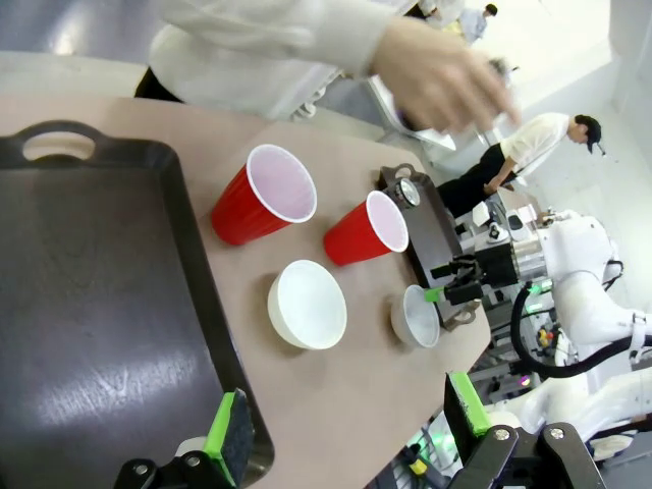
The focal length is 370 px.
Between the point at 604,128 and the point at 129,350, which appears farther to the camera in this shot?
the point at 604,128

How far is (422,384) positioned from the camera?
0.635 m

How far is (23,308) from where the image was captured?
247mm

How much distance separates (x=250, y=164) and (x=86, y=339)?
0.240 metres

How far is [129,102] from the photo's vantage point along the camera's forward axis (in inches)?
16.11

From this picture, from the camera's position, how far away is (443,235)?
0.927m

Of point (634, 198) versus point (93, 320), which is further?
point (634, 198)

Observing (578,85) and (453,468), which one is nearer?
(453,468)

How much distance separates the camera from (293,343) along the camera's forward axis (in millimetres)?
432

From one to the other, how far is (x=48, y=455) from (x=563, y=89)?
4127 mm

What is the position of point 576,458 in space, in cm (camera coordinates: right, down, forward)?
(6.8, 5.5, 7.0)

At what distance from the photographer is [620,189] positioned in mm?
2995

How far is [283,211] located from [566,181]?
412.4 cm

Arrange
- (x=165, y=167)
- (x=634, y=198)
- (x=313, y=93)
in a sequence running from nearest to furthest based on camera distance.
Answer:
1. (x=165, y=167)
2. (x=313, y=93)
3. (x=634, y=198)

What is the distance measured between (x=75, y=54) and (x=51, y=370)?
1556mm

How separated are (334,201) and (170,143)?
12.23 inches

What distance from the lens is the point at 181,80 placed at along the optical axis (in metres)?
0.514

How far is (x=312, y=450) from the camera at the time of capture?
422mm

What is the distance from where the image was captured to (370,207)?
536 millimetres

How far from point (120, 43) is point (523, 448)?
6.464ft

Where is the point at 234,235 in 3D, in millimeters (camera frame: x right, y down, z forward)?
(-98, -20, 431)

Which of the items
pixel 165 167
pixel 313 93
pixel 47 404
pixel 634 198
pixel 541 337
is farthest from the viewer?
pixel 634 198

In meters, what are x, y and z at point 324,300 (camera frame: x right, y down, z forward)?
(0.009, 0.063, 0.488)
